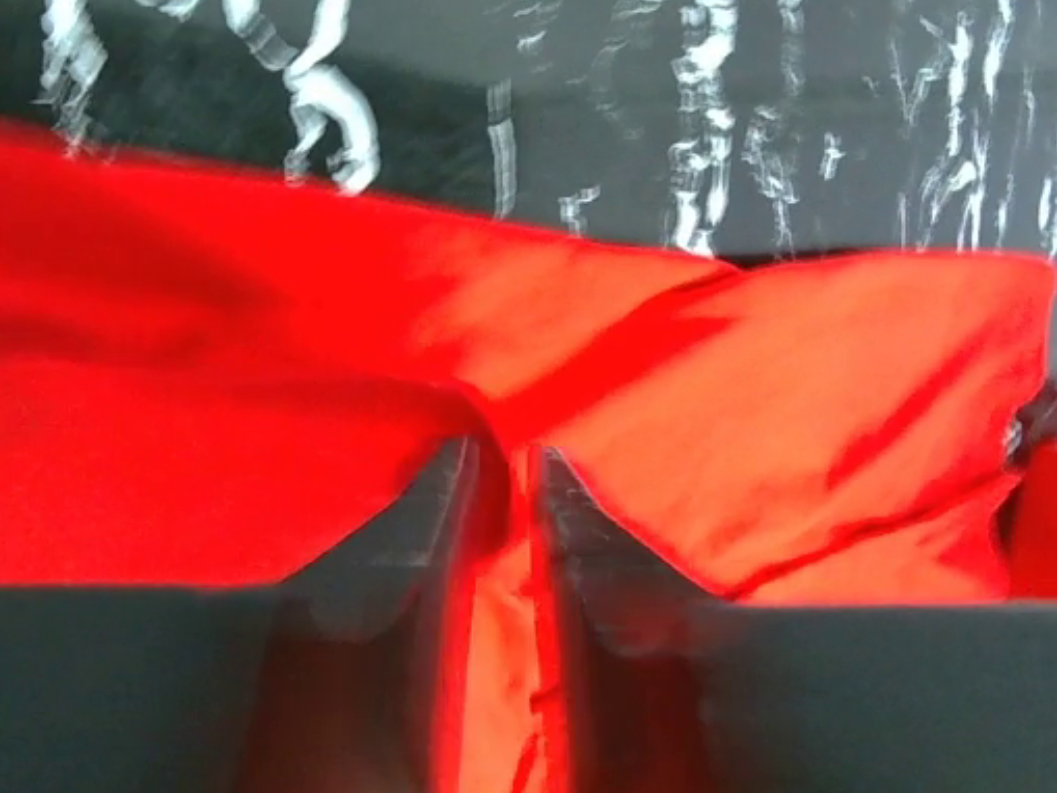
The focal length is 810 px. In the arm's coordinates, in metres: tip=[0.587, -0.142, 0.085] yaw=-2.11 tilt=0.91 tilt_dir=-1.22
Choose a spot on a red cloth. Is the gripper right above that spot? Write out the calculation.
Red cloth: at (142, 368)
Going straight down, the gripper lands at: (353, 395)
Gap right in the picture ≈ -0.046 m
Gap up in the picture ≈ 0.012 m
Picture right, in the arm's axes = (cos(yaw), sin(yaw)) = (cos(-2.11), sin(-2.11)) = (-0.513, -0.858)
Picture up, in the arm's axes = (-sin(yaw), cos(yaw)) = (0.858, -0.513)
Move = gap right * picture right + gap up * picture up = -0.046 * (-0.513, -0.858) + 0.012 * (0.858, -0.513) = (0.034, 0.033) m
Target = tip + move = (0.587, -0.142) + (0.034, 0.033) = (0.621, -0.109) m
Length of the move = sqrt(0.034^2 + 0.033^2) = 0.047 m
Lined up (within 0.02 m)? 0.047 >= 0.02, so no
